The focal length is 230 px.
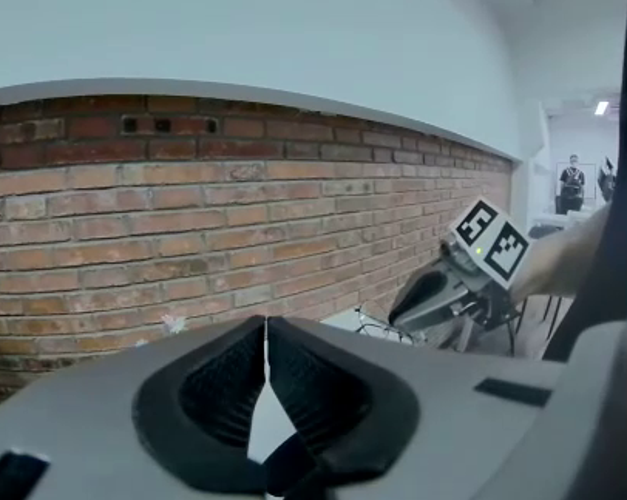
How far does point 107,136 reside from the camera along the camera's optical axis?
0.339 m

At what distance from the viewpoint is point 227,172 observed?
1.740 ft

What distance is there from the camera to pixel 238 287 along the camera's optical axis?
62.8 centimetres

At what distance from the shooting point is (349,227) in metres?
0.825

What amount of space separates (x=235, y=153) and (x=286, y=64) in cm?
25.2

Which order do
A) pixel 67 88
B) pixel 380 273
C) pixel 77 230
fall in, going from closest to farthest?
1. pixel 67 88
2. pixel 77 230
3. pixel 380 273

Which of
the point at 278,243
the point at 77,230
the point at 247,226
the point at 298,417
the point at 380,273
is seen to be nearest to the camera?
the point at 298,417

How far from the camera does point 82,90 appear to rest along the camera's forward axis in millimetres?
230

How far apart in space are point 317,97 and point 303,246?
0.425 metres

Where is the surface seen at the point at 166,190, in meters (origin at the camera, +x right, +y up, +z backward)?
(-0.338, 0.130, -0.452)

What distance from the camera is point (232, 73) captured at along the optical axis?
1.143 feet

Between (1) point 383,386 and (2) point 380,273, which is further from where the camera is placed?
(2) point 380,273

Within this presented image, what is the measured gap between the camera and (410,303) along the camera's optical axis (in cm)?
31.9

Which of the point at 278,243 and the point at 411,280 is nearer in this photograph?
the point at 411,280

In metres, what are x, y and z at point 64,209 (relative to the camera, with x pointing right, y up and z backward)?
(-0.534, 0.065, -0.321)

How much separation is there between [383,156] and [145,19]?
86.0 centimetres

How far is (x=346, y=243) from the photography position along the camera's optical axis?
0.832m

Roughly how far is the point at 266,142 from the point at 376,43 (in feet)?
1.556

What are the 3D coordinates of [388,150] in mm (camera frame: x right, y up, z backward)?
(309, 380, -873)

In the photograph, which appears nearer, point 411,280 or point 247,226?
point 411,280

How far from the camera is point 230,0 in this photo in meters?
0.292

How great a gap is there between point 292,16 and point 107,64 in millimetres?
431

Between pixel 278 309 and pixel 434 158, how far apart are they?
1039 mm
